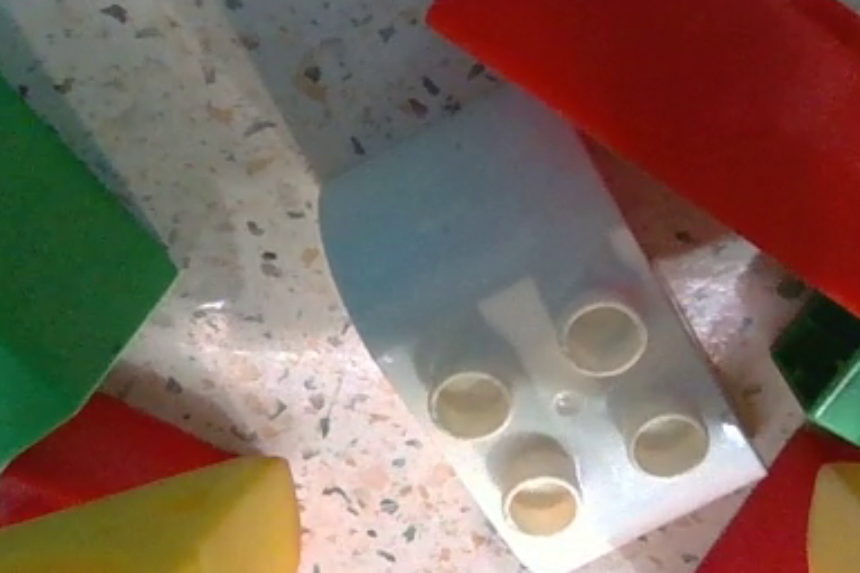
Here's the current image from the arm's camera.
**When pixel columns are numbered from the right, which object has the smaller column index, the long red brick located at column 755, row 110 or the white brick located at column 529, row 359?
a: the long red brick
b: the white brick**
a: the long red brick

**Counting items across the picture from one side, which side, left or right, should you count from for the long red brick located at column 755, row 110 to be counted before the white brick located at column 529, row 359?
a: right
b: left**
a: right

